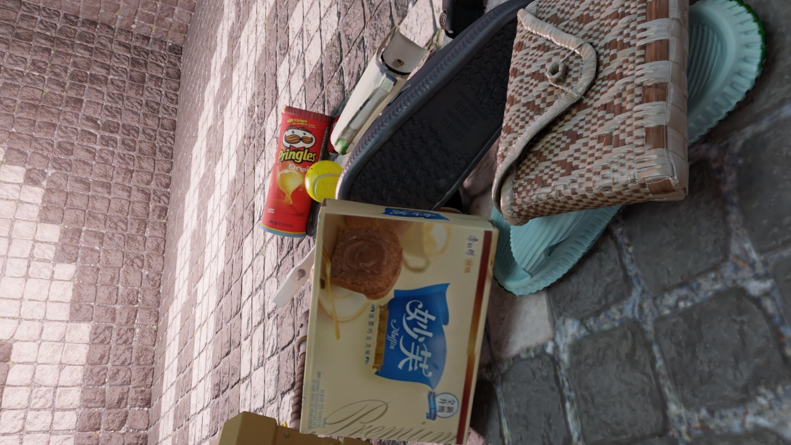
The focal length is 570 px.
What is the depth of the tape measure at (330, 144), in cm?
91.7
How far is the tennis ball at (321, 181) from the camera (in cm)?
87.0
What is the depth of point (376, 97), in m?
0.653
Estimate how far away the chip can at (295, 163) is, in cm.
97.8
